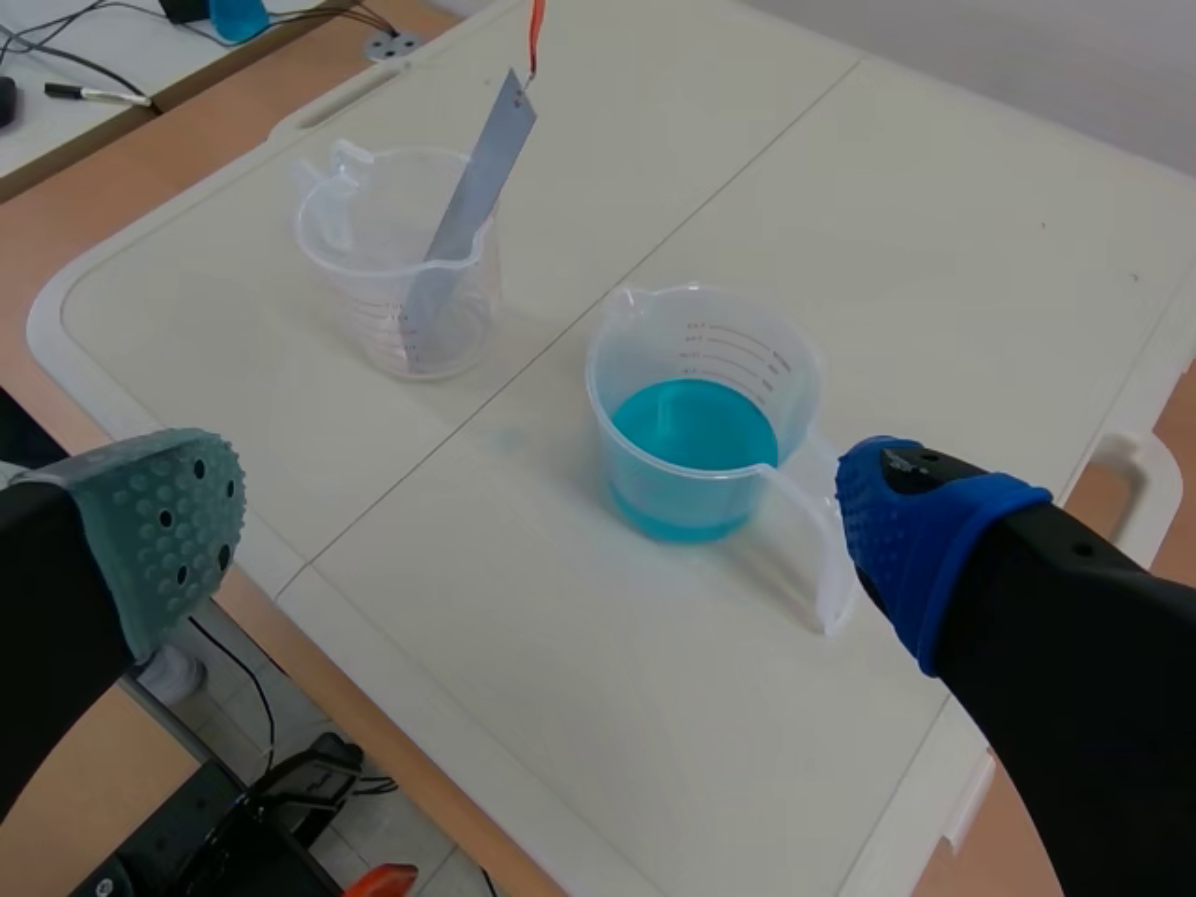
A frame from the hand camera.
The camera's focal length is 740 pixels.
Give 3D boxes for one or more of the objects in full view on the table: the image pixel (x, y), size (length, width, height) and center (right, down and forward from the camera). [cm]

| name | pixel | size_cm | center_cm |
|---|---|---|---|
| clear plastic measuring cup | [690, 331] | [13.4, 8.7, 8.4] | [5.9, -0.1, 31.6] |
| clear plastic measuring cup | [370, 223] | [10.4, 8.4, 8.9] | [-9.7, -9.3, 37.3] |

